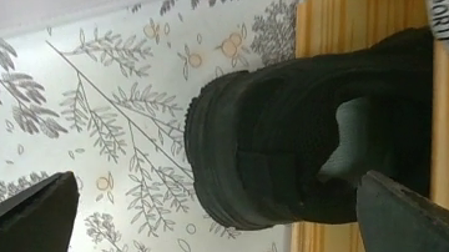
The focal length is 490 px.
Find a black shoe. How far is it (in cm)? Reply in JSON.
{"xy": [294, 142], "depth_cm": 21.0}
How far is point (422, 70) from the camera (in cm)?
23.3
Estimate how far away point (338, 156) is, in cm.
22.1
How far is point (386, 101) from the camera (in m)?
0.228
